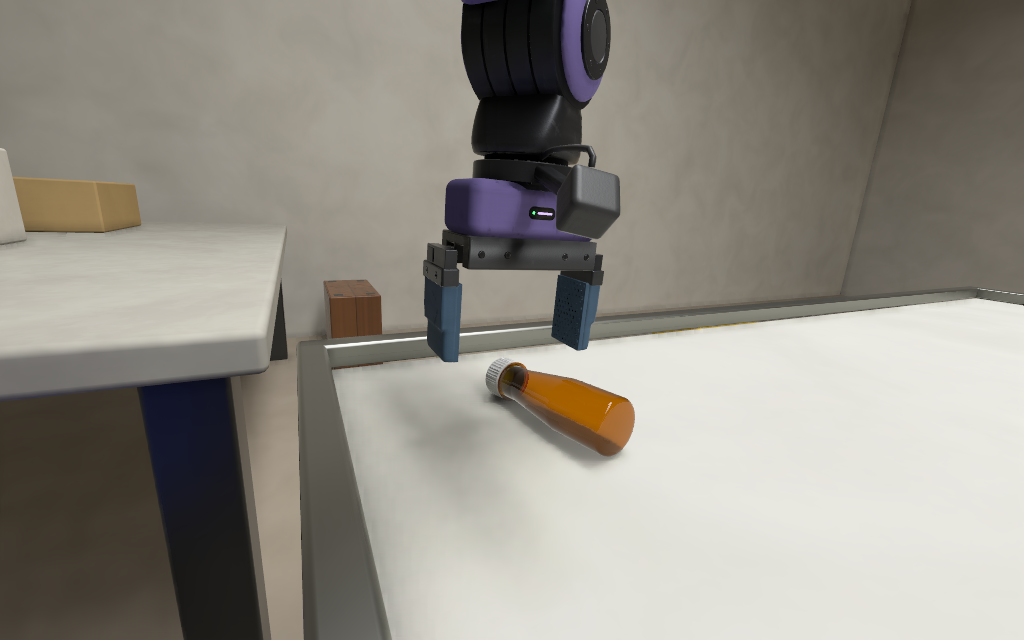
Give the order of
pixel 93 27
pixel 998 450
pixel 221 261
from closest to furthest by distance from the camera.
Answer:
pixel 998 450
pixel 221 261
pixel 93 27

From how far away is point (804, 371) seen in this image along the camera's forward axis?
1.598ft

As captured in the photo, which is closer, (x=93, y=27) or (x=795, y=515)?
(x=795, y=515)

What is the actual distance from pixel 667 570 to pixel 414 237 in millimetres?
3146

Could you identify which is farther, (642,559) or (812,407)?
(812,407)

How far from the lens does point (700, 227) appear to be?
4404 millimetres

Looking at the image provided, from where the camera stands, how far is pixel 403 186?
3.042 meters

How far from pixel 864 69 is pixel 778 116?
4.901 feet

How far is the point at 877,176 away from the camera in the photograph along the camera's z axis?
5387 millimetres

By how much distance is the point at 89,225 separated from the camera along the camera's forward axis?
1.538 meters

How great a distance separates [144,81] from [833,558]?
3316 millimetres

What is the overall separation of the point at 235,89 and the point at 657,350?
2988 mm

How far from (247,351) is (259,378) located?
2041mm

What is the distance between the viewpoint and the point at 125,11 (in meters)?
2.230

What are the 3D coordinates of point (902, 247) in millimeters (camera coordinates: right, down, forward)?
(4709, -874, 5214)

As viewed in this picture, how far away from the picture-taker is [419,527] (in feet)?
0.739

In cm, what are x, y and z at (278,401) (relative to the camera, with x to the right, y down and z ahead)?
(-110.4, 38.5, 204.4)

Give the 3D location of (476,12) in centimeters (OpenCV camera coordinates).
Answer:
(-2.0, -17.5, 24.6)

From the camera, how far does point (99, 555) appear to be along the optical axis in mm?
1143

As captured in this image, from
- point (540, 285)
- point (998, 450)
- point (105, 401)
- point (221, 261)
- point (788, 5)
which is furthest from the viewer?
point (788, 5)

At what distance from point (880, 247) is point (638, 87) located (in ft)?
13.384

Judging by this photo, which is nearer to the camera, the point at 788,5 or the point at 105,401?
the point at 105,401

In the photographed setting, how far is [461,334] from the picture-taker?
48.1cm
